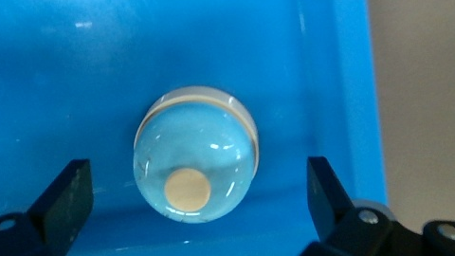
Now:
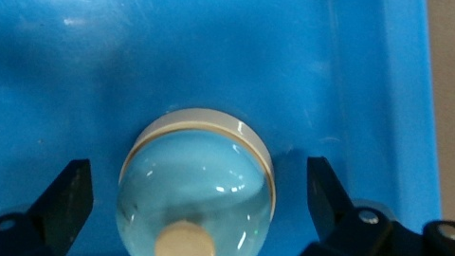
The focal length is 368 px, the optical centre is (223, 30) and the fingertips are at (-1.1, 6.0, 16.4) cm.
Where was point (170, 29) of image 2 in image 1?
[172, 23]
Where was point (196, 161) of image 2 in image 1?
[195, 125]
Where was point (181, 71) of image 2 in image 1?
[182, 56]
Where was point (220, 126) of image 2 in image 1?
[214, 99]
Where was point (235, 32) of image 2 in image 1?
[225, 23]
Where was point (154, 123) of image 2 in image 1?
[160, 99]
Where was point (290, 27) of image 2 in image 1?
[269, 17]
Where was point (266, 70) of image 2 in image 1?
[251, 54]
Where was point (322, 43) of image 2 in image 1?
[294, 30]
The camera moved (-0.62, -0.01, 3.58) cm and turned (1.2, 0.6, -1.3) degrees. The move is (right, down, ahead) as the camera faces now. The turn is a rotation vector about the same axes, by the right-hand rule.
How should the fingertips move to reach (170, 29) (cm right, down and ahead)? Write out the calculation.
Same point in image 1: (172, 23)
Lens distortion: small
Corrected for the turn = (172, 23) rotated by (-1.2, -0.6, 1.3) degrees = (168, 30)
Parallax in x = 168 - 170 = -2 px, too small to triangulate
Depth: about 15.1 cm
Right of the camera = (x - centre x) * depth / focal length = (170 - 223) * 15.1 / 368 = -2.2 cm
Down from the camera = (y - centre y) * depth / focal length = (29 - 30) * 15.1 / 368 = 0.0 cm
From the fingertips = (right, down, depth) - fingertips = (-2.2, 0.0, 15.1) - (-1.1, 6.0, 16.4) = (-1.1, -6.0, -1.3) cm
Between the fingers? no
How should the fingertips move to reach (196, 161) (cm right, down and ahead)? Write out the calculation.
Same point in image 1: (195, 125)
Lens distortion: small
Corrected for the turn = (195, 125) rotated by (-1.2, -0.6, 1.3) degrees = (189, 133)
Parallax in y = 133 - 161 = -28 px
Pixels from centre = 133 - 30 = 103 px
Depth = (focal length * move down - pixels from centre * move ahead) / parallax = (368 * (-0.01) - 103 * 3.58) / (-28) = (-3.68 - 368.74) / (-28) = -372.42 / (-28) = 13.3 cm
Right of the camera = (x - centre x) * depth / focal length = (196 - 223) * 13.3 / 368 = -1.0 cm
Down from the camera = (y - centre y) * depth / focal length = (161 - 30) * 13.3 / 368 = 4.7 cm
From the fingertips = (right, down, depth) - fingertips = (-1.0, 4.7, 13.3) - (-1.1, 6.0, 16.4) = (0.1, -1.3, -3.1) cm
Between the fingers? maybe
